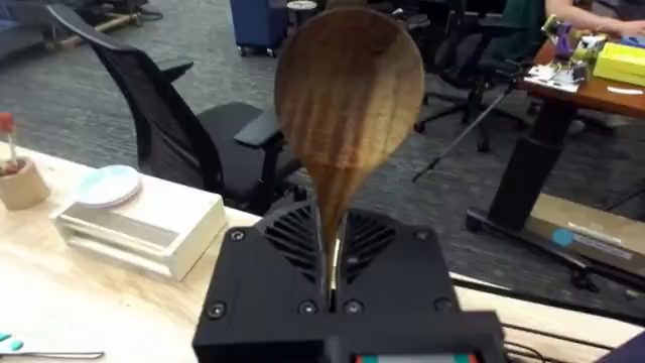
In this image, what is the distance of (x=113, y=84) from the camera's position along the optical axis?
2842 mm

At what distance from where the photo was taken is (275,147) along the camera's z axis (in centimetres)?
104.8

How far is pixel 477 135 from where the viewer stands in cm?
231.7

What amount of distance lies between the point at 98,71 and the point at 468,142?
2939mm

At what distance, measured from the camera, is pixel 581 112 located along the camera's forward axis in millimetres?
2455

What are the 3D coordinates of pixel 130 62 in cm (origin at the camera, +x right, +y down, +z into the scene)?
(-41.8, -24.2, 78.2)

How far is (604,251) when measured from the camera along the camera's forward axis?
4.902 ft

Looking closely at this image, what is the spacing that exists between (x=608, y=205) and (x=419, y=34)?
213.2cm

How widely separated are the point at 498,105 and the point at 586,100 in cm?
155.0

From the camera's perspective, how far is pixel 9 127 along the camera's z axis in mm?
544

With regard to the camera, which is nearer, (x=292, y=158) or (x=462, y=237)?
(x=292, y=158)

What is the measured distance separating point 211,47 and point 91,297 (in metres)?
3.401

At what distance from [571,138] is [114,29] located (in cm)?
420.5

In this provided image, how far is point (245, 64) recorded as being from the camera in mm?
3172

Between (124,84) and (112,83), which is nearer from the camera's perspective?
(124,84)

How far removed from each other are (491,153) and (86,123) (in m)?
2.550

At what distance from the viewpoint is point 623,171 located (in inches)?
80.99

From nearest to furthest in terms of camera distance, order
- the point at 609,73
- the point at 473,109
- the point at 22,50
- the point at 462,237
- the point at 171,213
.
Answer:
the point at 171,213 < the point at 609,73 < the point at 462,237 < the point at 473,109 < the point at 22,50

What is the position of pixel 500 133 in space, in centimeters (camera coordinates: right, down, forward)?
(109.8, -26.9, 234.0)

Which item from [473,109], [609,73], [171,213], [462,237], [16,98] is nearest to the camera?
[171,213]

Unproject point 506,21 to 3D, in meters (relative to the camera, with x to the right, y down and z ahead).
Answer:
(0.876, -0.755, 1.800)

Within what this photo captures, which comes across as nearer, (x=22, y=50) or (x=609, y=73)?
(x=609, y=73)

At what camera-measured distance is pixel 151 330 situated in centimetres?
40.7
